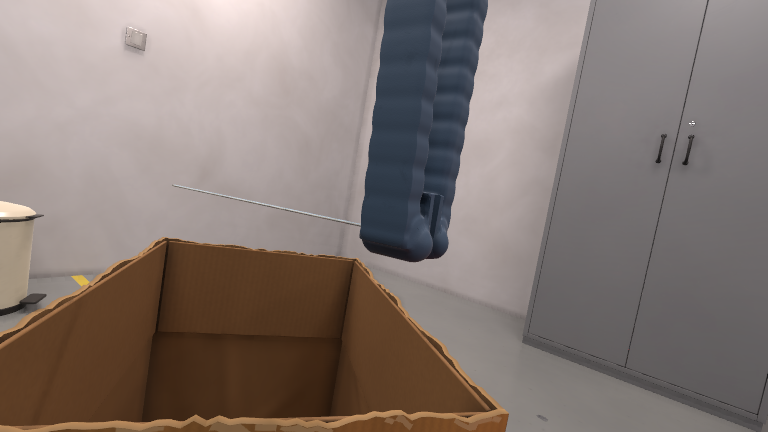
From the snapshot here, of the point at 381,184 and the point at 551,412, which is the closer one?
the point at 381,184

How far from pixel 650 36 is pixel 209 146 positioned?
2344mm

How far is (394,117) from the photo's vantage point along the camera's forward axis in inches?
8.41

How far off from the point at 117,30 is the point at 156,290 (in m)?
1.683

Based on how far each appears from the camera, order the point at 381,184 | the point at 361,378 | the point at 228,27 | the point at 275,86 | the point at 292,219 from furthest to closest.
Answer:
the point at 292,219 → the point at 275,86 → the point at 228,27 → the point at 361,378 → the point at 381,184

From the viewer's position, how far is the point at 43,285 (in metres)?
1.573

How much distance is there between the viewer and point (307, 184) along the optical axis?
2.808m

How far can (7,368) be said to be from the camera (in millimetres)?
285

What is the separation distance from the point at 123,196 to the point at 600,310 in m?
2.425

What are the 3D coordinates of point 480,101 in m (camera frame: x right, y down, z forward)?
(0.685, -0.813, 2.540)

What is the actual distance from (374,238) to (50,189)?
2.056 metres

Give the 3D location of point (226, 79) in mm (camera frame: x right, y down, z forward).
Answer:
(-951, -824, 2160)

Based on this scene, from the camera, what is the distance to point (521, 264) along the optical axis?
2.326 meters

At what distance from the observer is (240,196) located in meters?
2.371

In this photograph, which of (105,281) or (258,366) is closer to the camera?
(105,281)

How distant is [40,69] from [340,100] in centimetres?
181.6

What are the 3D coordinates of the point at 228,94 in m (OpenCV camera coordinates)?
(-0.950, -0.742, 2.186)

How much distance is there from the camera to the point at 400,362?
0.488m

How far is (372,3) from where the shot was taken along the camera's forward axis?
9.909 feet

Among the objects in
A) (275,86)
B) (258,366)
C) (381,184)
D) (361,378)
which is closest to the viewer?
(381,184)

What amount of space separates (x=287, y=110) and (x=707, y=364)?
264.6 centimetres

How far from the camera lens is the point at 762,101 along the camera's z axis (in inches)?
54.68

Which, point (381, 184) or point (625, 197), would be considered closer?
point (381, 184)
